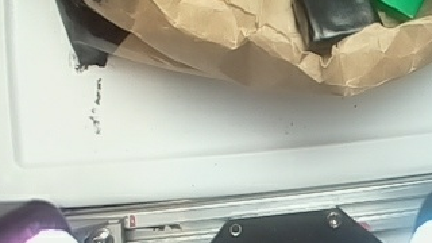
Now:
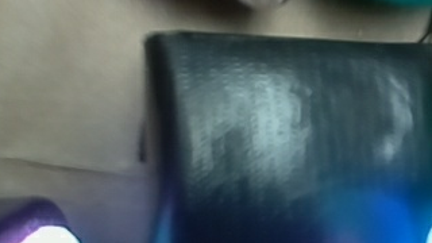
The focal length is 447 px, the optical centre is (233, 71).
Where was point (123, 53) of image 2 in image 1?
[284, 1]
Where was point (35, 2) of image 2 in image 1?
out of view
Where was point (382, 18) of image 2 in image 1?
out of view
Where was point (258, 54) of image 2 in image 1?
out of view
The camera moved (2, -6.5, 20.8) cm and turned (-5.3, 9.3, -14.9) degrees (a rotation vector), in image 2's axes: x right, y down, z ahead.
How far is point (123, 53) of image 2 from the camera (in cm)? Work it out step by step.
Same point in image 1: (284, 1)
Lens distortion: small
With the camera's turn undone = (284, 1) rotated by (5.3, -9.3, 14.9) degrees = (234, -35)
Shift in x = 234 − 123 = 111 px
Pixels from centre = 234 − 233 = 1 px
Depth = (focal length × move right − pixels from centre × move ahead) / shift = (447 × 2 − 1 × 20.8) / 111 = (894 − 20.8) / 111 = 873.2 / 111 = 7.9 cm
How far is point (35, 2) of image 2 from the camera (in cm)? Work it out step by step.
Same point in image 1: out of view, so can't triangulate
Depth by eye ≈ 7.6 cm
